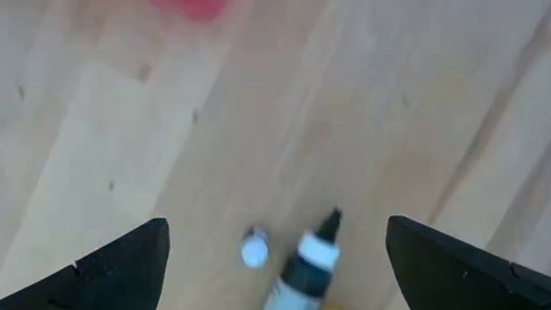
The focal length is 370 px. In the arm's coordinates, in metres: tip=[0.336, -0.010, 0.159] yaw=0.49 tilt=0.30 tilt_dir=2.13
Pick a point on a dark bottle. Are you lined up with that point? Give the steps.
Dark bottle: at (292, 304)
Going straight down, the gripper lands at: (261, 181)
Gap right in the image ≈ 0.020 m
Gap up in the image ≈ -0.082 m
Image right, in the arm's axes = (cos(yaw), sin(yaw)) = (cos(0.49), sin(0.49)) = (0.882, 0.471)
Image up, in the arm's axes = (-sin(yaw), cos(yaw)) = (-0.471, 0.882)
Move = gap right × image right + gap up × image up = 0.020 × (0.882, 0.471) + (-0.082) × (-0.471, 0.882) = (0.056, -0.063) m
New position = tip + move = (0.336, -0.010) + (0.056, -0.063) = (0.392, -0.073) m
Distance to move = √(0.056² + (-0.063)²) = 0.084 m
Lined up (within 0.02 m)? 0.084 ≥ 0.02, so no
